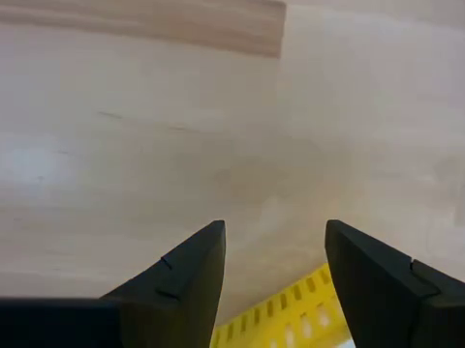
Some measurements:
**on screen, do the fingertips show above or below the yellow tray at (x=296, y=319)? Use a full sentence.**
In the frame, the fingertips are above the yellow tray at (x=296, y=319).

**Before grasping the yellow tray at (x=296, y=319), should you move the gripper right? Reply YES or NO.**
YES

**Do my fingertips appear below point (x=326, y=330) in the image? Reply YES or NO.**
NO.

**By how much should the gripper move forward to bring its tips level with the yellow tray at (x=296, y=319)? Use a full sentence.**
Ignoring sideways offset, the yellow tray at (x=296, y=319) is ahead of the fingertips along the approach axis by 0.009 m.

